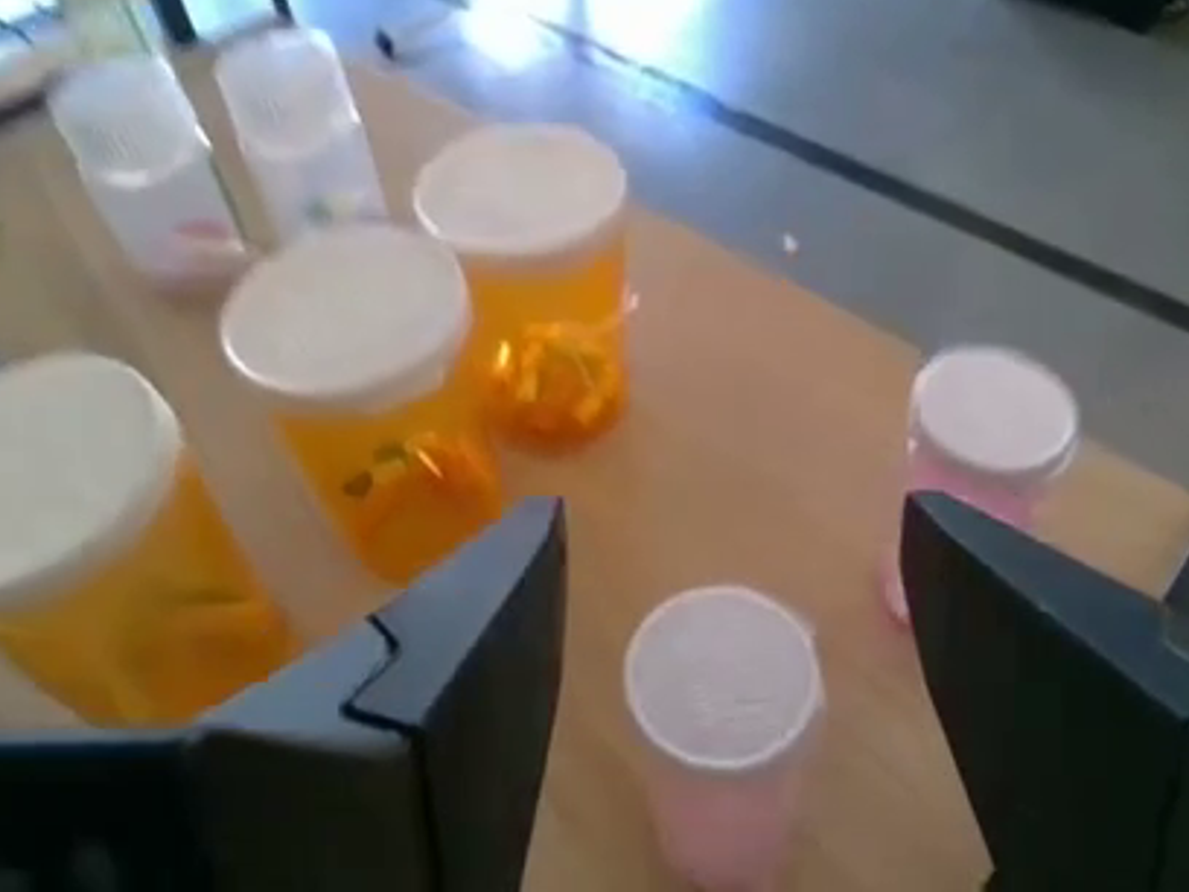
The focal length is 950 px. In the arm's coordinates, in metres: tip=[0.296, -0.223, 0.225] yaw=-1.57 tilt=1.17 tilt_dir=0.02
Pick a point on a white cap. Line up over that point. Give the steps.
White cap: at (16, 488)
Going straight down, the gripper lands at: (746, 652)
Error right in the image: about -0.112 m
Error up in the image: about 0.025 m
Image right, in the arm's axes = (cos(yaw), sin(yaw)) = (cos(-1.57), sin(-1.57)) = (0.001, -1.000)
Image up, in the arm's axes = (-sin(yaw), cos(yaw)) = (1.000, 0.001)
Move = error right * image right + error up * image up = -0.112 * (0.001, -1.000) + 0.025 * (1.000, 0.001) = (0.025, 0.112) m
Goal = tip + move = (0.296, -0.223) + (0.025, 0.112) = (0.321, -0.111) m
Distance to move = sqrt(0.025^2 + 0.112^2) = 0.115 m
Lined up to begin with (within 0.02 m)? 0.115 >= 0.02, so no
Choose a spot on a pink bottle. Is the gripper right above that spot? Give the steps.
Pink bottle: at (995, 421)
Going straight down, the gripper lands at: (746, 652)
Error right in the image: about 0.043 m
Error up in the image: about 0.041 m
Image right, in the arm's axes = (cos(yaw), sin(yaw)) = (cos(-1.57), sin(-1.57)) = (0.001, -1.000)
Image up, in the arm's axes = (-sin(yaw), cos(yaw)) = (1.000, 0.001)
Move = error right * image right + error up * image up = 0.043 * (0.001, -1.000) + 0.041 * (1.000, 0.001) = (0.041, -0.043) m
Goal = tip + move = (0.296, -0.223) + (0.041, -0.043) = (0.337, -0.266) m
Distance to move = sqrt(0.041^2 + (-0.043)^2) = 0.059 m
Lined up (within 0.02 m)? 0.059 >= 0.02, so no
